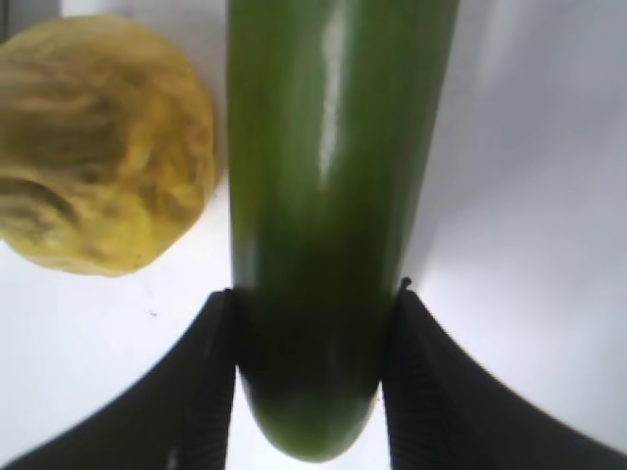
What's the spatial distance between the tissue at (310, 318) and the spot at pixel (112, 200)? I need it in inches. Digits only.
tissue not found
